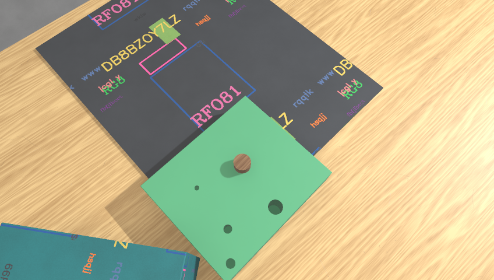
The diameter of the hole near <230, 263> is 0.9cm.
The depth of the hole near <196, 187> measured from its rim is 0.3cm.
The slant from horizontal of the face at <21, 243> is 0 degrees.
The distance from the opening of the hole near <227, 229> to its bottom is 1.1cm.
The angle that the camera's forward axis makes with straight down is 23 degrees.
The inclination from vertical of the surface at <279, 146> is 90 degrees.
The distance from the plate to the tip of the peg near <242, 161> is 1.0cm.
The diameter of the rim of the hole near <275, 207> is 1.4cm.
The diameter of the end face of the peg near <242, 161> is 1.7cm.
